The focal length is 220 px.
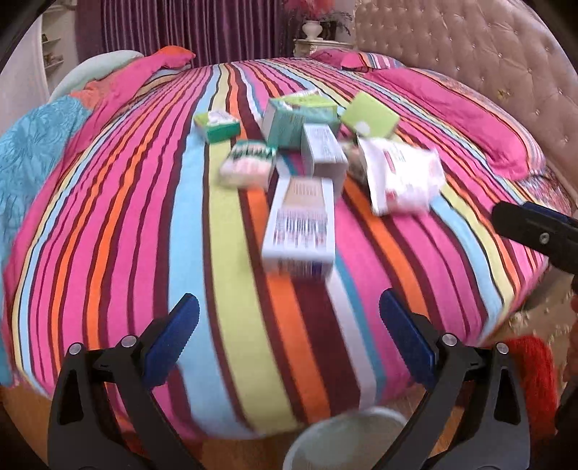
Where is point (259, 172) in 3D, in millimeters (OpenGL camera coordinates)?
(-28, 59, -206)

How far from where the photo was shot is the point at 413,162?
0.181m

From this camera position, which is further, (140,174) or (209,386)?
(140,174)

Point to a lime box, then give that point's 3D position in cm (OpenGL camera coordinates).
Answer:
[369,115], at (9.0, 13.3, -21.0)

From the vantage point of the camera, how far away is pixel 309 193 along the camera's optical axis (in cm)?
17.0

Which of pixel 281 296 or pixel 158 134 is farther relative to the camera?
pixel 158 134

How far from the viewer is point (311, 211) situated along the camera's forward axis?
0.518 ft

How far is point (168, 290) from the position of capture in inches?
5.86

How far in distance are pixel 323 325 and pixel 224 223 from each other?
0.119 metres

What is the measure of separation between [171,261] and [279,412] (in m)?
0.141

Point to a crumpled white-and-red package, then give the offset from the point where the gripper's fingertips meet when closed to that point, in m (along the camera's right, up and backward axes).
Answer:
(401, 176), offset (0.100, 0.086, -0.044)

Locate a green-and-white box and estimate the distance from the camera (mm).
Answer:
[217,124], 275 mm

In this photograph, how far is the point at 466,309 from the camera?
142 millimetres

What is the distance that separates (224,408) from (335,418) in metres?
0.075

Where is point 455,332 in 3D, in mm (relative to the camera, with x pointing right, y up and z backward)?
(139, -81, -133)

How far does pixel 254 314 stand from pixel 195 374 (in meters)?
0.061

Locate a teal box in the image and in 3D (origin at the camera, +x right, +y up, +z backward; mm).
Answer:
(293,115), at (5, 130, -217)

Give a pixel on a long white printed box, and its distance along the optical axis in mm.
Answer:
[302,223], 150 mm

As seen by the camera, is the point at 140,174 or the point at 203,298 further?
the point at 140,174

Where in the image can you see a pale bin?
(347,441)

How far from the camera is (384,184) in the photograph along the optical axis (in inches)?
6.78

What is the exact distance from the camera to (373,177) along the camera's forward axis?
0.585 ft

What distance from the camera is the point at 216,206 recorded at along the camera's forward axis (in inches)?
7.98
